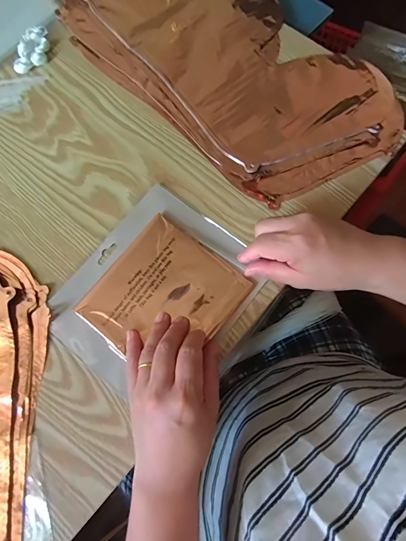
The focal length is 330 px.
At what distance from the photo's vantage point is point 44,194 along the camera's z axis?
381mm

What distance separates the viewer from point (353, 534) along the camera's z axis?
0.661 ft

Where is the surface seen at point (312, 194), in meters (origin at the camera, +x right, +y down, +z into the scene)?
(0.124, -0.086, 0.372)

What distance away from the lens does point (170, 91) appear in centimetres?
41.2

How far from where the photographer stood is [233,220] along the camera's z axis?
365 mm

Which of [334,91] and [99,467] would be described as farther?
[334,91]

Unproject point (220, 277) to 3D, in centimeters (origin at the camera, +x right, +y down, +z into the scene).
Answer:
(1.8, 0.7, 34.2)

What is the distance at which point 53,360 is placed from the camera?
329 mm

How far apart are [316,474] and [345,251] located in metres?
0.182

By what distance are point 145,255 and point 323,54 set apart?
0.346 m

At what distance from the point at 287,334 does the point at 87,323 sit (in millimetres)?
325

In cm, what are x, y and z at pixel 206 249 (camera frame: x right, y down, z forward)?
(0.4, -2.2, 35.0)

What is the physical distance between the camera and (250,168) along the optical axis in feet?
1.240

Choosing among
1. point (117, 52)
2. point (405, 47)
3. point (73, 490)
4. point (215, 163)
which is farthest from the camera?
point (405, 47)

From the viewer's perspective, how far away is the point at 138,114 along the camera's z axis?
0.408m

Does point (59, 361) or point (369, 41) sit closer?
point (59, 361)

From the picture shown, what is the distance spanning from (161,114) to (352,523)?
0.430m

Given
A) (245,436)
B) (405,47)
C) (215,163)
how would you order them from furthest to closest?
(405,47) → (215,163) → (245,436)

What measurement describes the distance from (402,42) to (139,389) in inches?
34.24

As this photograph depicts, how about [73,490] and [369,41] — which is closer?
[73,490]

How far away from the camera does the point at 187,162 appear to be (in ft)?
1.269

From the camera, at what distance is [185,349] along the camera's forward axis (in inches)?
10.87

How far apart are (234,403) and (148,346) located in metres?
0.205
